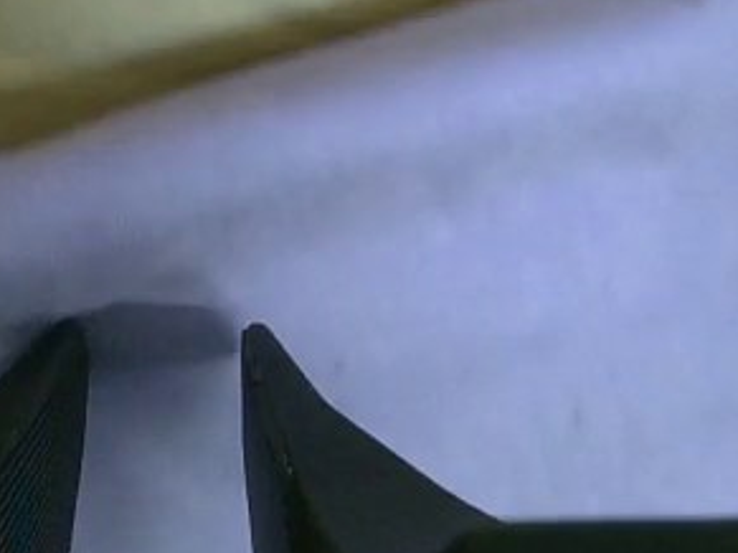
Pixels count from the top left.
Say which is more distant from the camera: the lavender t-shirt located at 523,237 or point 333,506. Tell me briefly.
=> Farther: the lavender t-shirt located at 523,237
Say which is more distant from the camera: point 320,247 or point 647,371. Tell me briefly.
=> Farther: point 647,371
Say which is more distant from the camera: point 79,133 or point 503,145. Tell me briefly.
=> Farther: point 503,145
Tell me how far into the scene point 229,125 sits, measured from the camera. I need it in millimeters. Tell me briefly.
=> Approximately 147 mm.
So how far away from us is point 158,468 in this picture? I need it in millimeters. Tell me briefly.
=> Approximately 161 mm.
